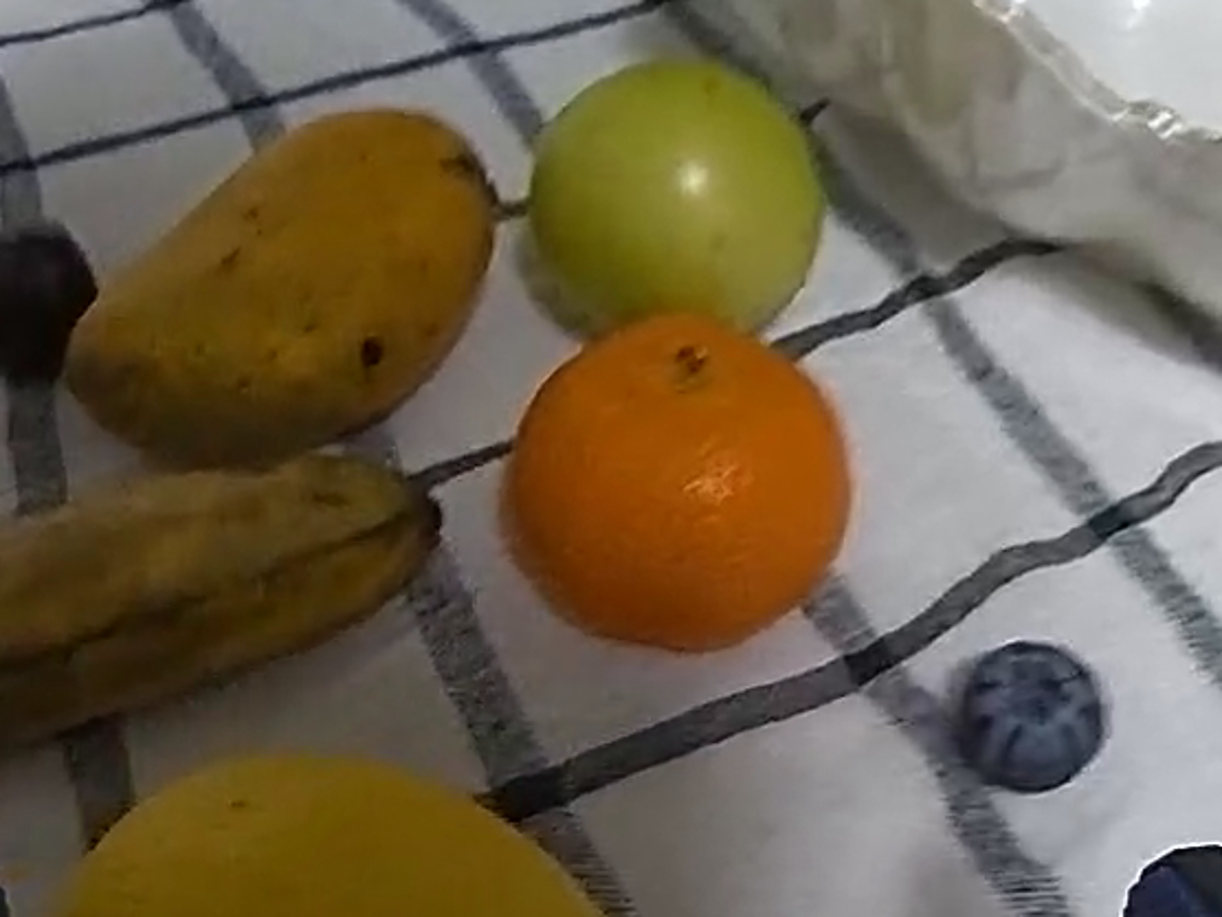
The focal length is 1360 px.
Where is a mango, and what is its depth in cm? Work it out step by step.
Location: (295, 284)
Opposite edges: (130, 445), (473, 156)
Apparent size = sqrt((473 - 130)^2 + (445 - 156)^2) = 449 px
Actual size: about 7.1 cm
Distance from the camera = focal length * actual size / apparent size = 1360 * 7.1 / 449 = 21.5 cm
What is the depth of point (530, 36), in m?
0.309
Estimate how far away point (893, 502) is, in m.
0.211
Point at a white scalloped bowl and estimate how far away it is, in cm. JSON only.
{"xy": [1207, 185], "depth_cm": 18.6}
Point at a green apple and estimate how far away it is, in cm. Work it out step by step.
Location: (673, 196)
Opposite edges: (527, 200), (826, 192)
Apparent size = sqrt((826 - 527)^2 + (200 - 192)^2) = 299 px
Actual size: about 4.8 cm
Distance from the camera = focal length * actual size / apparent size = 1360 * 4.8 / 299 = 21.8 cm
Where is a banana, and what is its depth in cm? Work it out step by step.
Location: (130, 614)
Opposite edges: (49, 508), (120, 718)
Apparent size = sqrt((120 - 49)^2 + (718 - 508)^2) = 222 px
Actual size: about 3.0 cm
Distance from the camera = focal length * actual size / apparent size = 1360 * 3.0 / 222 = 18.4 cm
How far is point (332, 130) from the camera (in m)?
0.218
